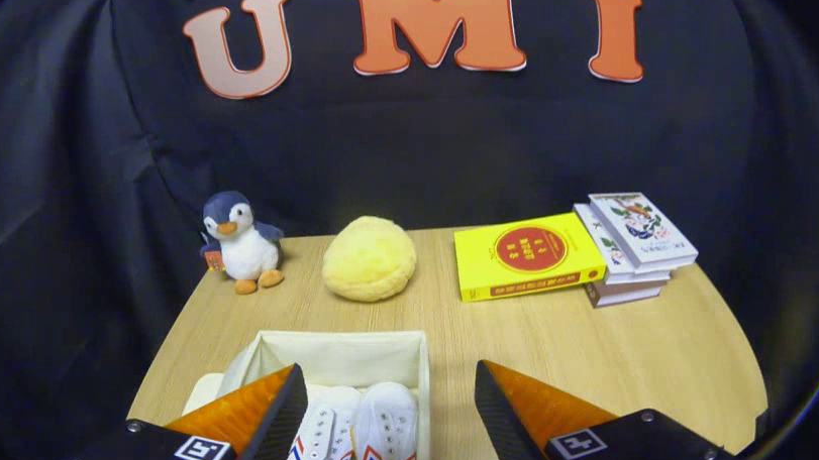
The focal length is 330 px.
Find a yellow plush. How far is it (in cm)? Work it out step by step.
Location: (369, 259)
Endpoints: (332, 242), (408, 280)
Size in pixels = √((408 − 332)² + (280 − 242)²) = 85 px
Actual size ≈ 14.6 cm
Depth = focal length × actual size / size in pixels = 330 × 14.6 / 85 = 56.7 cm
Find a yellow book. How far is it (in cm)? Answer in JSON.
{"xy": [525, 256], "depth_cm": 55.3}
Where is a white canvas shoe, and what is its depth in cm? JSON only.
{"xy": [319, 458], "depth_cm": 28.3}
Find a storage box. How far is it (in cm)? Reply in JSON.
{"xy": [346, 360], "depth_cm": 34.2}
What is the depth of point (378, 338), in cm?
31.9
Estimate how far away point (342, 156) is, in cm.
76.8
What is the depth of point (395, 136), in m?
0.717
